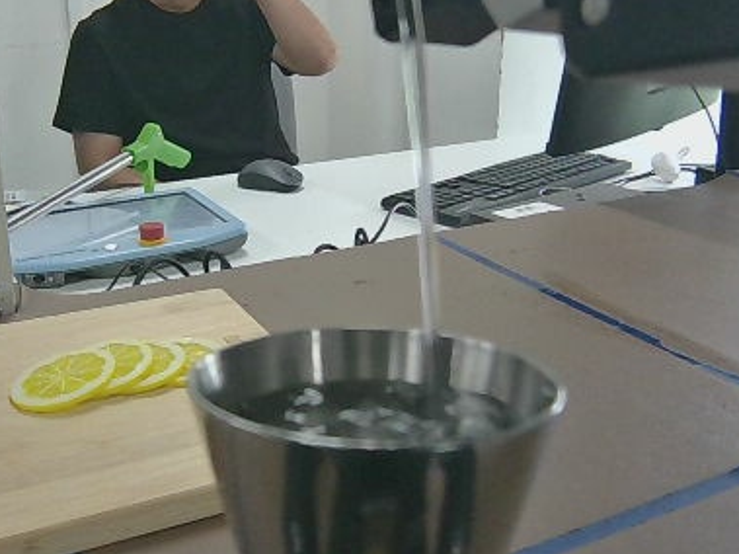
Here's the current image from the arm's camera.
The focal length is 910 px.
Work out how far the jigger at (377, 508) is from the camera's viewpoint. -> roughly 12.4 centimetres
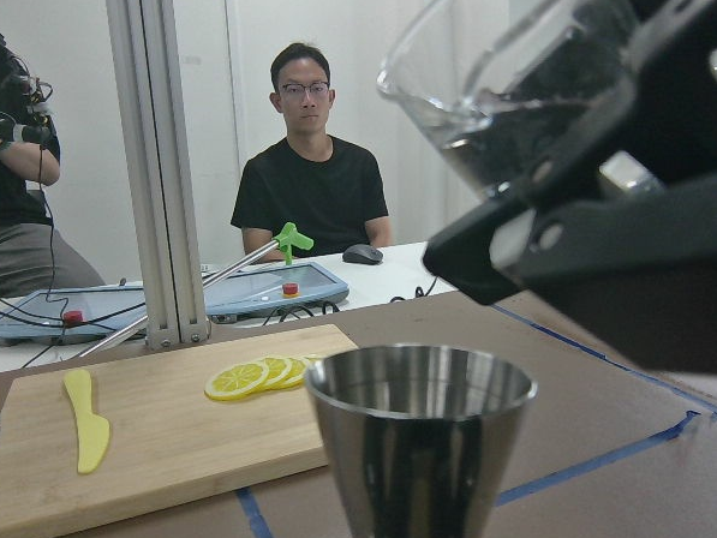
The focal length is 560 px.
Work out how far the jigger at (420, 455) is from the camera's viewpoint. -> roughly 12.2 centimetres
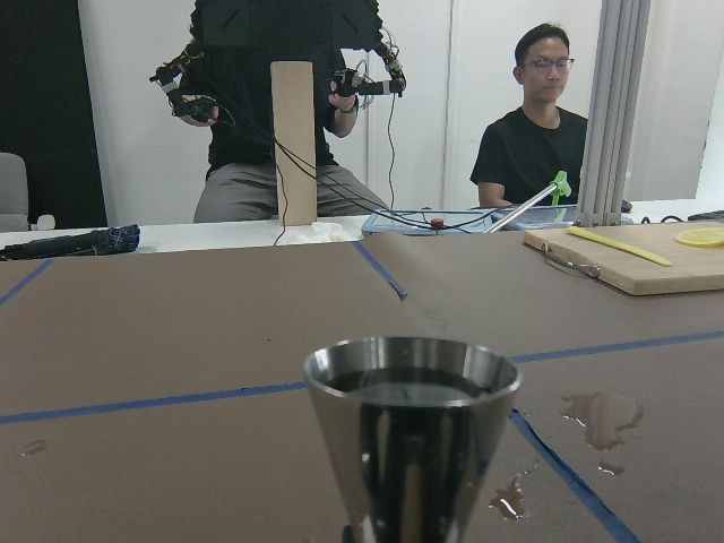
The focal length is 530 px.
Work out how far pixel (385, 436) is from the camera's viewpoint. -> roughly 14.7 centimetres
